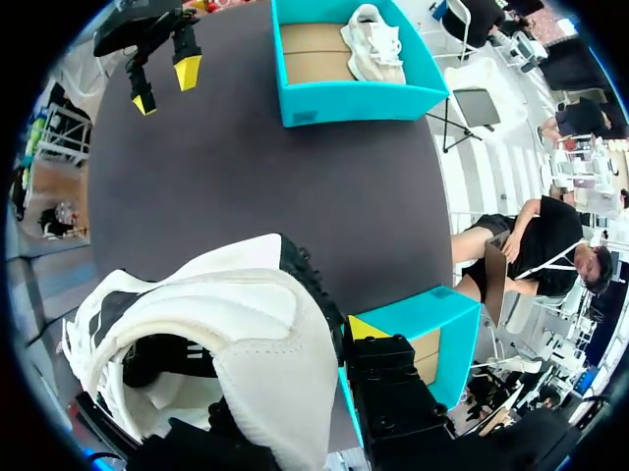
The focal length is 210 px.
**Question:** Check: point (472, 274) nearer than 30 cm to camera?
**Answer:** Nope.

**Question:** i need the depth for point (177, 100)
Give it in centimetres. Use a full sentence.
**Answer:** From the viewpoint of this photo, point (177, 100) is 30.2 cm away.

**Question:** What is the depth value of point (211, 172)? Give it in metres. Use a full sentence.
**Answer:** In camera coordinates, point (211, 172) has a depth of 0.344 m.

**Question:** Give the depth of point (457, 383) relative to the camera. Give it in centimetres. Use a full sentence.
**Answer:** The camera is separated from point (457, 383) by 37.9 cm.

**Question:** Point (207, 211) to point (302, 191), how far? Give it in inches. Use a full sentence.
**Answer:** A straight line from point (207, 211) to point (302, 191) would be 7.5 in long.

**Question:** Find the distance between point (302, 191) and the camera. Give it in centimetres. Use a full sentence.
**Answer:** Point (302, 191) is at a depth of 37.9 cm.

